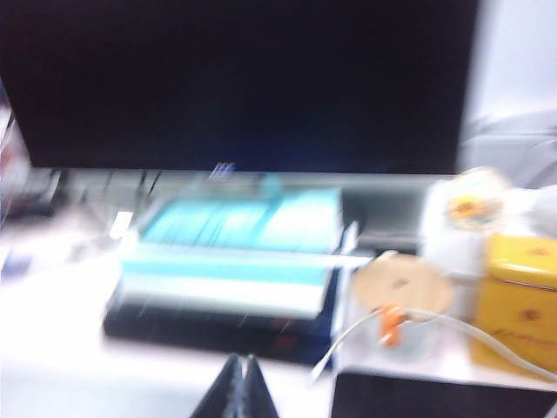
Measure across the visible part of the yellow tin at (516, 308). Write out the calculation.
Physical size ~ 11.6 cm
Edge pixels: (516, 236), (516, 352)
Apparent size = 352 - 236 = 116 px
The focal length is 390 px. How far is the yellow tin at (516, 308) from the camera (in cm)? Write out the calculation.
Distance from the camera = focal length * physical size / apparent size = 390 * 11.6 / 116 = 39.0 cm
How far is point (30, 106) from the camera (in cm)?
47.0
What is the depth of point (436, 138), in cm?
40.2
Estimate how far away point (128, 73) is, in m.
0.426
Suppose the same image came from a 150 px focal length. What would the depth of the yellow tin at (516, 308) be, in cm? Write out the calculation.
Distance from the camera = focal length * physical size / apparent size = 150 * 11.6 / 116 = 15.0 cm
